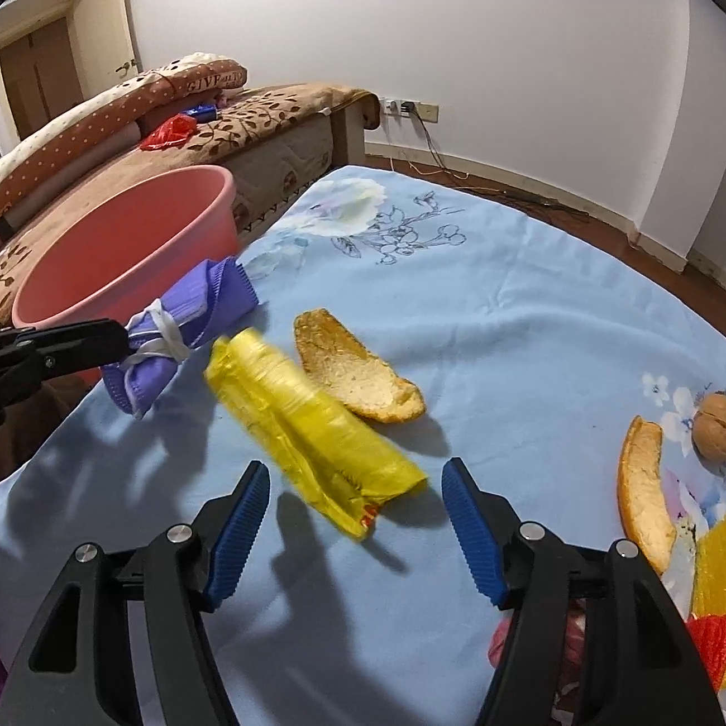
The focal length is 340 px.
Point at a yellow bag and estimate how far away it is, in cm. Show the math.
Location: (305, 424)
Edges: (277, 465), (334, 397)
Apparent span = √((334 − 277)² + (465 − 397)²) = 89 px
Real span ≈ 3.3 cm
Distance = focal length × real span / apparent span = 340 × 3.3 / 89 = 12.6 cm
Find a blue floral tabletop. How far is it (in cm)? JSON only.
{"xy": [528, 290], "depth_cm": 18.2}
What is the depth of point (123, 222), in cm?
28.2
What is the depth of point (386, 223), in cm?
22.2
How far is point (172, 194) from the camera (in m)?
0.282
